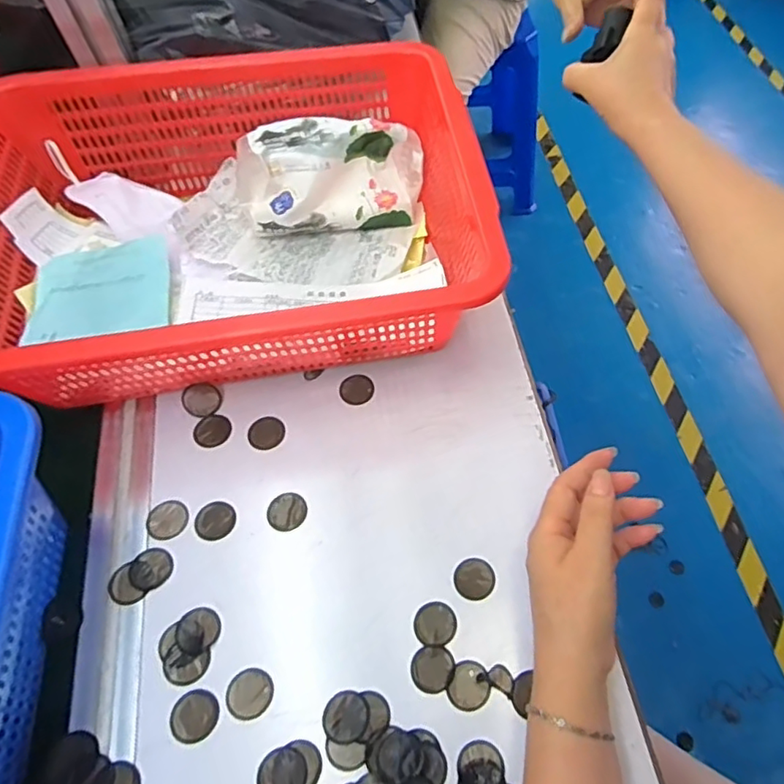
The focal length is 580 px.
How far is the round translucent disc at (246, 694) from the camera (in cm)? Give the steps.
Edge pixels: (249, 668), (249, 720)
Real size ≈ 3.3 cm
Size in pixels = 720 − 668 = 52 px
Depth = focal length × real size ÷ size in pixels = 580 × 3.3 ÷ 52 = 36.8 cm
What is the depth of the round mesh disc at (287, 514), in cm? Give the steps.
Edge pixels: (267, 512), (307, 512)
Real size ≈ 2.9 cm
Size in pixels = 307 − 267 = 40 px
Depth = focal length × real size ÷ size in pixels = 580 × 2.9 ÷ 40 = 42.0 cm
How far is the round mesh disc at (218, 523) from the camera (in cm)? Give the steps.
Edge pixels: (194, 521), (236, 521)
Real size ≈ 3.0 cm
Size in pixels = 236 − 194 = 42 px
Depth = focal length × real size ÷ size in pixels = 580 × 3.0 ÷ 42 = 41.4 cm
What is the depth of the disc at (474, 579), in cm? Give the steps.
Edge pixels: (474, 557), (474, 601)
Real size ≈ 3.0 cm
Size in pixels = 601 − 557 = 44 px
Depth = focal length × real size ÷ size in pixels = 580 × 3.0 ÷ 44 = 39.5 cm
